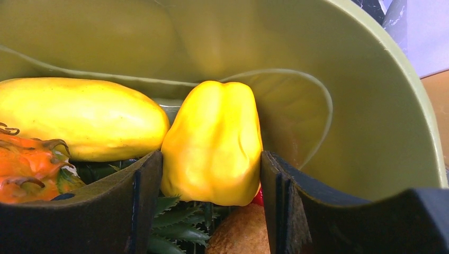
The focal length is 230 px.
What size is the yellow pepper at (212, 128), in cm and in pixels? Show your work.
Real size ≈ 7.9 cm
Edge pixels: (208, 201), (216, 81)
Apparent size = √((216 − 208)² + (201 − 81)²) = 120 px
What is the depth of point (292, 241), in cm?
8.4
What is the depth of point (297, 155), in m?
0.18
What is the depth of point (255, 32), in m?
0.12
